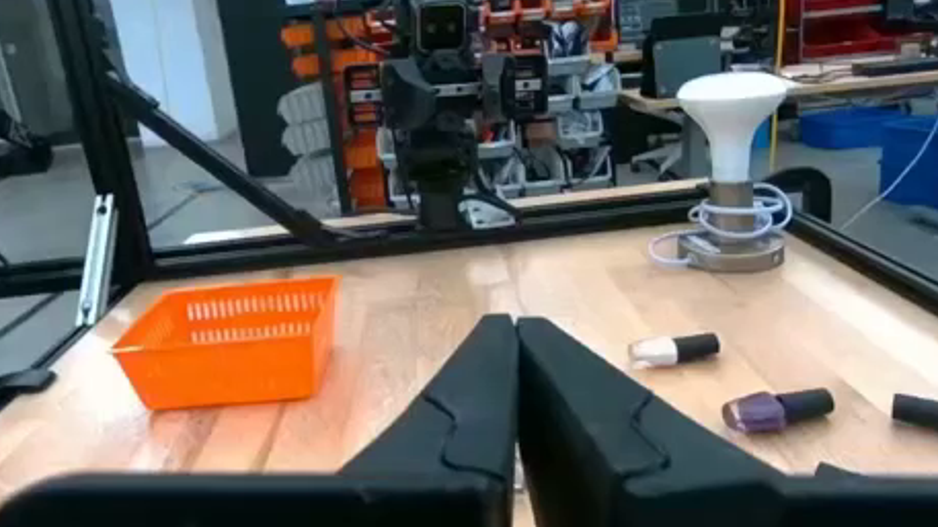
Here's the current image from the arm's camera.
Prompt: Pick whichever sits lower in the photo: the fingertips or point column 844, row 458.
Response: Point column 844, row 458

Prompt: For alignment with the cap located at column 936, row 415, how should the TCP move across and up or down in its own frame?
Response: 10.3 in right and 6.8 in down

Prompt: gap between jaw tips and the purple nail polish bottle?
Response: Approximately 13.2 in

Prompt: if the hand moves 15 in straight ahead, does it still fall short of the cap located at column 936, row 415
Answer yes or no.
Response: No

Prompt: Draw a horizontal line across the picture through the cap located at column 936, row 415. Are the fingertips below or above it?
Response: Above

